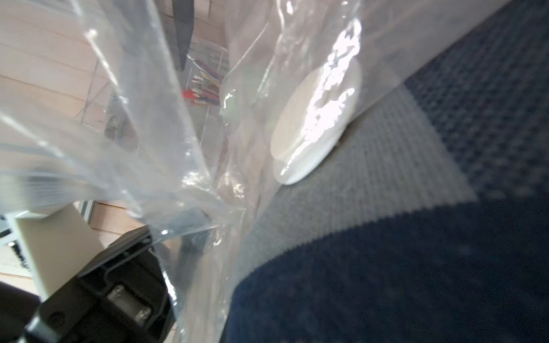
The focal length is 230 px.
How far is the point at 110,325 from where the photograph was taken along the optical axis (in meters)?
0.122

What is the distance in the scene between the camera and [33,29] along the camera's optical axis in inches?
22.61

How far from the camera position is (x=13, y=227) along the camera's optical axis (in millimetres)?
129

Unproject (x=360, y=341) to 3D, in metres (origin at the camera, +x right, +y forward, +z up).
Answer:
(0.015, 0.041, -0.028)

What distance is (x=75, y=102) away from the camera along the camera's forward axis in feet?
1.948

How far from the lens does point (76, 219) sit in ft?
0.516

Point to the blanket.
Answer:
(439, 264)

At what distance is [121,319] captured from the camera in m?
0.125

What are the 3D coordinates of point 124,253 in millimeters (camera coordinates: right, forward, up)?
(-90, 131, -46)

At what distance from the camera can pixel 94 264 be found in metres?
0.125

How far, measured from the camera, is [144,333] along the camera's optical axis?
0.275ft
